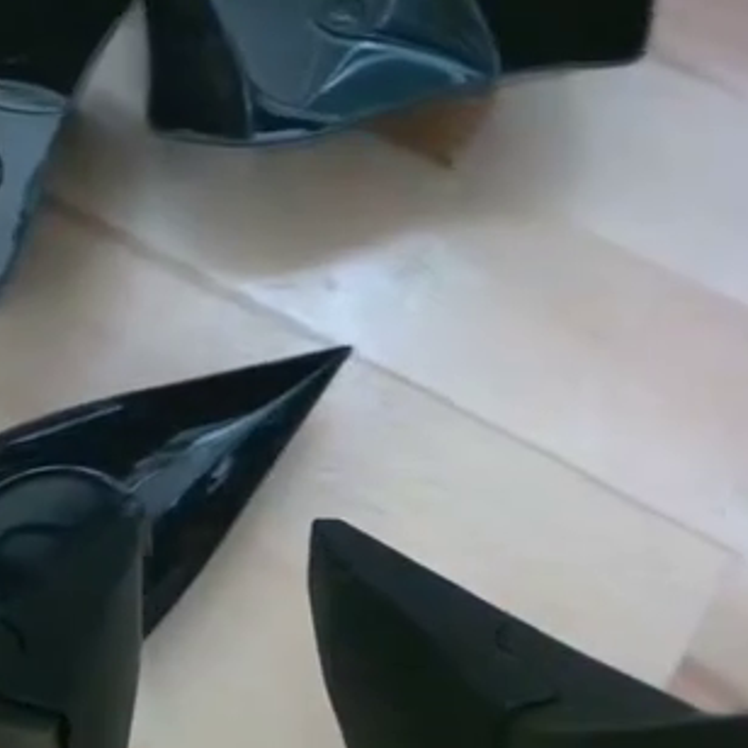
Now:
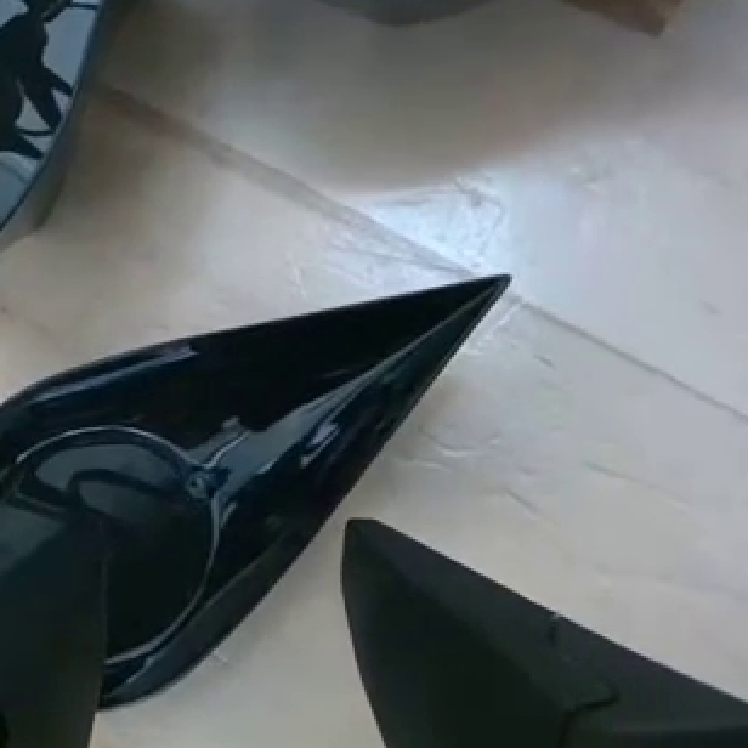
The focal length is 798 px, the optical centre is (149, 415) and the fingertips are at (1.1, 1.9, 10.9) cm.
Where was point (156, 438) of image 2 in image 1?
[98, 473]
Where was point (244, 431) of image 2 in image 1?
[162, 465]
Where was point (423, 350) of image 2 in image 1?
[295, 399]
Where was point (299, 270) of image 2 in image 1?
[201, 340]
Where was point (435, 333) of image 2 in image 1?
[303, 386]
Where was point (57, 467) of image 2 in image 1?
[19, 499]
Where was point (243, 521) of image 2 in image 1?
[169, 535]
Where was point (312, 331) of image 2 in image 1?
[213, 387]
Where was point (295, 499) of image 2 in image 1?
[207, 515]
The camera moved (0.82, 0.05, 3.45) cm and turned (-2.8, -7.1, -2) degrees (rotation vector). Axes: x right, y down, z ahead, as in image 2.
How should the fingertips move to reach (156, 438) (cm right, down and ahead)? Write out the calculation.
In image 1: (98, 473)
Lens distortion: small
With the camera's turn undone = (98, 473) rotated by (2.8, 7.1, 2) degrees = (196, 434)
Shift in x = 196 - 156 = 40 px
Pixels from centre = 196 - 149 = 47 px
Depth = (focal length * move right - pixels from centre * move ahead) / shift = (798 * 0.82 - 47 * 3.45) / 40 = (654.36 - 162.15) / 40 = 492.21 / 40 = 12.3 cm
Right of the camera = (x - centre x) * depth / focal length = (156 - 149) * 12.3 / 798 = 0.1 cm
Down from the camera = (y - centre y) * depth / focal length = (438 - 415) * 12.3 / 798 = 0.4 cm
Offset = (right, down, depth) - fingertips = (0.1, 0.4, 12.3) - (1.1, 1.9, 10.9) = (-1.0, -1.5, 1.4) cm
Would the fingertips close on that exact spot? no
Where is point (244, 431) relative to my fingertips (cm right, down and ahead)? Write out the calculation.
In image 1: (162, 465)
Lens distortion: small, but the shift is too small to rely on once the turn is undone
Depth: about 11.7 cm
Right of the camera = (x - centre x) * depth / focal length = (244 - 149) * 11.7 / 798 = 1.4 cm
Down from the camera = (y - centre y) * depth / focal length = (431 - 415) * 11.7 / 798 = 0.2 cm
Offset = (right, down, depth) - fingertips = (1.4, 0.2, 11.7) - (1.1, 1.9, 10.9) = (0.3, -1.7, 0.8) cm
Would the fingertips close on that exact spot? maybe
